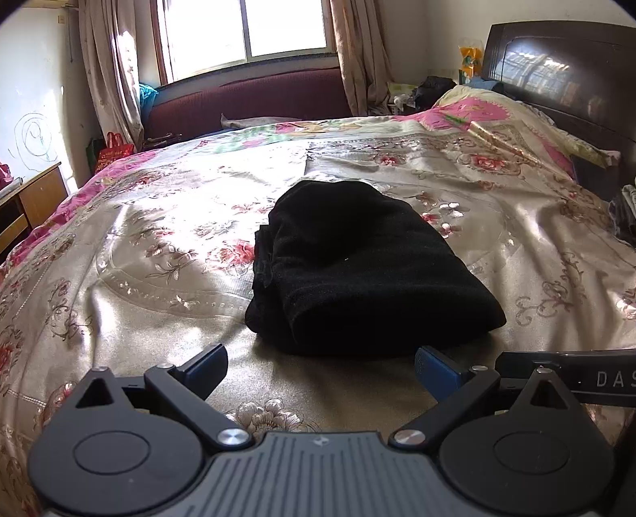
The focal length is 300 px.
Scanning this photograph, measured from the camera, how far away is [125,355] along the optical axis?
0.235 m

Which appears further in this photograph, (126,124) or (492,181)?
(126,124)

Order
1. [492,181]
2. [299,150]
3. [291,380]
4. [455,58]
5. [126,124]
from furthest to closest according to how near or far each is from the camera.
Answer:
[126,124], [455,58], [299,150], [492,181], [291,380]

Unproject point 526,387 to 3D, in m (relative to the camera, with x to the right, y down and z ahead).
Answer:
(0.064, 0.038, 0.070)

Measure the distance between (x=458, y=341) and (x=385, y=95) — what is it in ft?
7.133

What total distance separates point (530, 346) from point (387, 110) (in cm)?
210.2

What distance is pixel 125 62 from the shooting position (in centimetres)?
157.8

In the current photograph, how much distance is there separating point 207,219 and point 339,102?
1.884 meters

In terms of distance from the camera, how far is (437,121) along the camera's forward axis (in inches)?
34.58

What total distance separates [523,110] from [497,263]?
2.732 ft

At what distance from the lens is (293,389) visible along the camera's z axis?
0.203 metres

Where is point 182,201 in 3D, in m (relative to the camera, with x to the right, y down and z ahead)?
(-0.268, -0.116, 0.546)

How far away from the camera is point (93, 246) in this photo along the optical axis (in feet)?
1.412

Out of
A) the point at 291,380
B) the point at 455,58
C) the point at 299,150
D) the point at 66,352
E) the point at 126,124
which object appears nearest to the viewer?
the point at 291,380

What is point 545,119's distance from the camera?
780 millimetres

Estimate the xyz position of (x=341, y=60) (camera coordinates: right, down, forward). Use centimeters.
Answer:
(16.5, -142.1, 180.6)

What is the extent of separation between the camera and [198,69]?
1.945 metres

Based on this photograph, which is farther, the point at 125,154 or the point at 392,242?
the point at 125,154

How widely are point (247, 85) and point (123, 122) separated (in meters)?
0.986

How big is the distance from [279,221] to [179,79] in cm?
242.3

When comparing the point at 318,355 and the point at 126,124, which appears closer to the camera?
the point at 318,355

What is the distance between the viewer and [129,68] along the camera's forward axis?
5.336ft

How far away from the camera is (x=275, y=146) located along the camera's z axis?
0.848 metres
